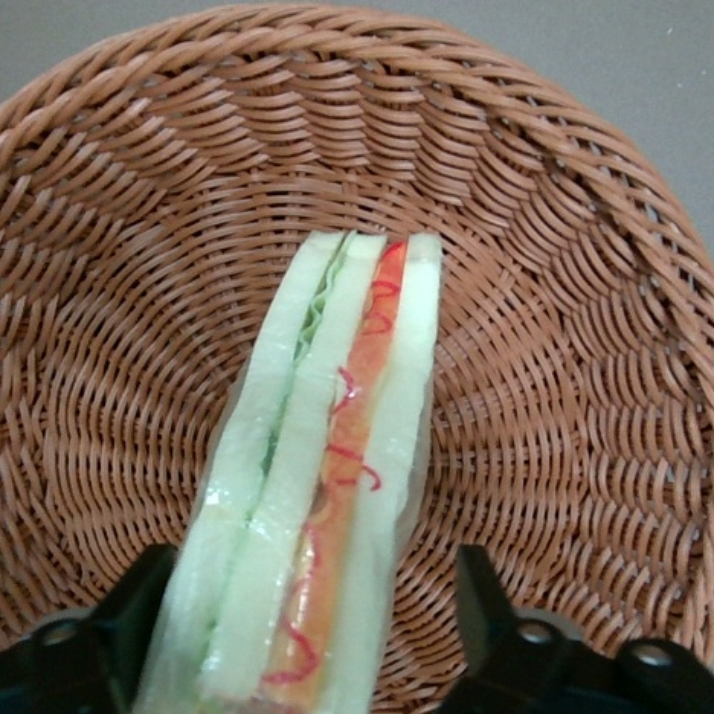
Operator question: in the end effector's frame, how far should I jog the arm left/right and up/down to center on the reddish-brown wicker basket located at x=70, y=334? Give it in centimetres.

Go 10.1 centimetres to the left and 5.6 centimetres up.

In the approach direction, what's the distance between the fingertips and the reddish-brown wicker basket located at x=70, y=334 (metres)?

0.076 metres forward.

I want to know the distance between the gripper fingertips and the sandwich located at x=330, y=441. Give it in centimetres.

About 4.0 centimetres from the sandwich located at x=330, y=441.

